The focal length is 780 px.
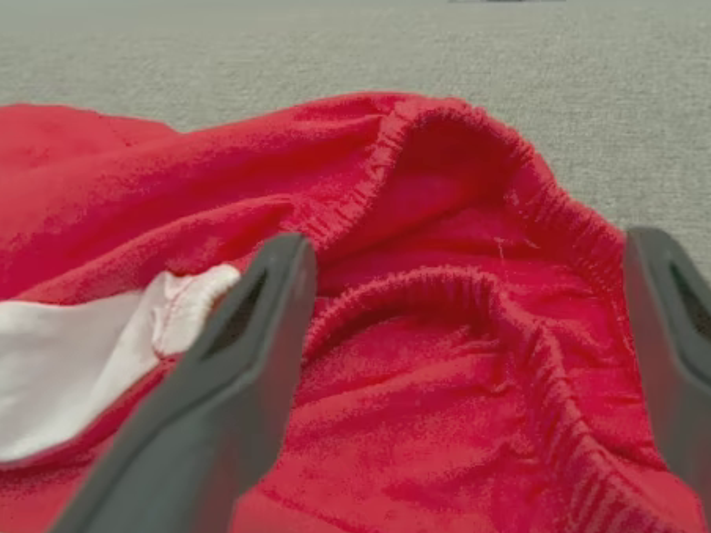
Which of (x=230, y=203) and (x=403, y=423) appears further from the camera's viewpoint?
(x=230, y=203)

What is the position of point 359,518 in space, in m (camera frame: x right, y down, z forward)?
(0.001, 0.051, 0.163)

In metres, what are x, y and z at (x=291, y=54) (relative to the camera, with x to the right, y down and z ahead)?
(-0.028, -0.096, 0.348)

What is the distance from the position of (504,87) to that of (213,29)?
16.6 centimetres

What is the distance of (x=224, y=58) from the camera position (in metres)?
0.355

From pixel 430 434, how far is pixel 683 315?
0.299 feet

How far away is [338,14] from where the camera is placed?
1.240 feet

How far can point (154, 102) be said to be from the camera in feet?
1.088

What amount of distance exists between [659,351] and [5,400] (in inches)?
5.72

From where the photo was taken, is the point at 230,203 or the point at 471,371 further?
the point at 230,203

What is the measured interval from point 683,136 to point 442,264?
0.371 feet

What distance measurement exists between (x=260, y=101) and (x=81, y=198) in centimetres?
12.5

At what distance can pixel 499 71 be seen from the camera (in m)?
0.303

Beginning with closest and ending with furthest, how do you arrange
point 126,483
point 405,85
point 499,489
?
point 126,483 < point 499,489 < point 405,85

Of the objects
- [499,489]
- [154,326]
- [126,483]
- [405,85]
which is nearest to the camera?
[126,483]

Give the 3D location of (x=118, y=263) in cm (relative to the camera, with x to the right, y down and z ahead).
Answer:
(-5.5, -0.1, 19.2)

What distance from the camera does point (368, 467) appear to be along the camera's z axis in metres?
0.170

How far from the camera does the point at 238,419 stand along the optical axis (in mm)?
86

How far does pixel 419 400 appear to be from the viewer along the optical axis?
0.172 meters

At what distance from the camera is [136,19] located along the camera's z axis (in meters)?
0.414

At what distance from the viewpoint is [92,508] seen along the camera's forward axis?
0.237 feet

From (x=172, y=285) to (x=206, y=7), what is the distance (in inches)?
24.77

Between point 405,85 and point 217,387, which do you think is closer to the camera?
point 217,387
